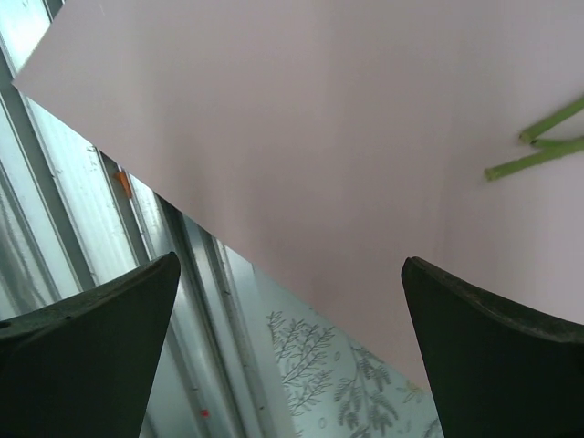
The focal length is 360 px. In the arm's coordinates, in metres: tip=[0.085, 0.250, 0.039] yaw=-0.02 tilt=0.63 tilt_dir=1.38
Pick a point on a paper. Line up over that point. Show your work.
Paper: pixel (325, 132)
Going straight down, the gripper lands at: (282, 241)
Offset right in the image: about 0.020 m
Offset up in the image: about 0.052 m
Image right, in the arm's axes = (cos(yaw), sin(yaw)) = (cos(-0.02), sin(-0.02)) = (1.000, -0.020)
Image up, in the arm's axes = (-sin(yaw), cos(yaw)) = (0.020, 1.000)
Move = offset right * image right + offset up * image up = 0.020 * (1.000, -0.020) + 0.052 * (0.020, 1.000) = (0.021, 0.052) m
New position = tip + move = (0.085, 0.250) + (0.021, 0.052) = (0.106, 0.302) m
Length of the move = sqrt(0.021^2 + 0.052^2) = 0.056 m
Lined up before the move (within 0.02 m)? 0.056 >= 0.02, so no
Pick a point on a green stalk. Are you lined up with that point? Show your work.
Green stalk: pixel (548, 154)
Going straight down, the gripper lands at: (282, 241)
Offset right in the image: about 0.137 m
Offset up in the image: about 0.042 m
Image right, in the arm's axes = (cos(yaw), sin(yaw)) = (cos(-0.02), sin(-0.02)) = (1.000, -0.020)
Image up, in the arm's axes = (-sin(yaw), cos(yaw)) = (0.020, 1.000)
Move = offset right * image right + offset up * image up = 0.137 * (1.000, -0.020) + 0.042 * (0.020, 1.000) = (0.138, 0.039) m
New position = tip + move = (0.085, 0.250) + (0.138, 0.039) = (0.223, 0.289) m
Length of the move = sqrt(0.138^2 + 0.039^2) = 0.143 m
Lined up (within 0.02 m)? 0.143 >= 0.02, so no
